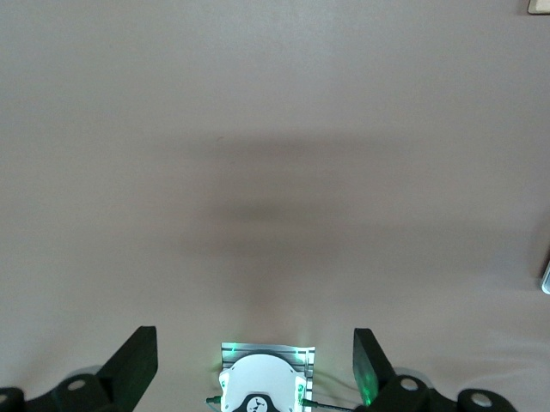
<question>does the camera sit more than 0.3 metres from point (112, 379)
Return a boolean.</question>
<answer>False</answer>
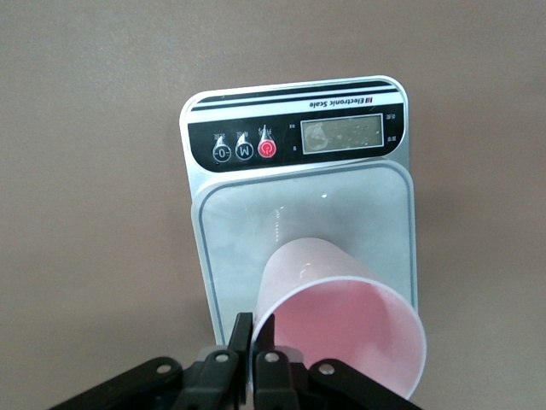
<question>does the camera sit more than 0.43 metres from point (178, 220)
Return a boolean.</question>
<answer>False</answer>
